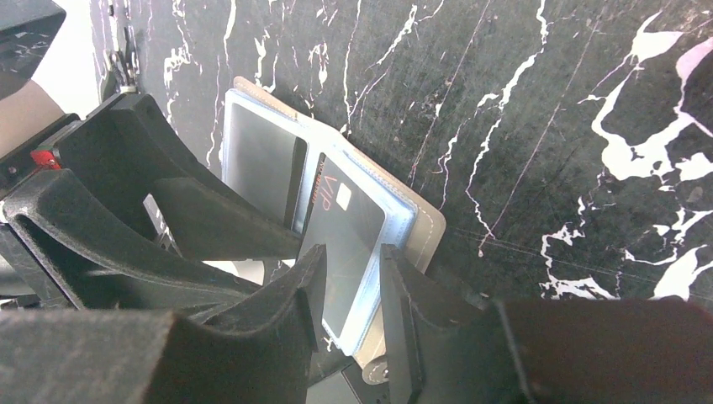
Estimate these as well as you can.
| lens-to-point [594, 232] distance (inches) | 4.5 |
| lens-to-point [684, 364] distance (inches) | 1.2 |
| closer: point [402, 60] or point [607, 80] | point [607, 80] |
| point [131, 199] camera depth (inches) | 7.1 |
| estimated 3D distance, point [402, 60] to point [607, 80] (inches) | 2.9 |
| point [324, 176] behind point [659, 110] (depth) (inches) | 3.1 |
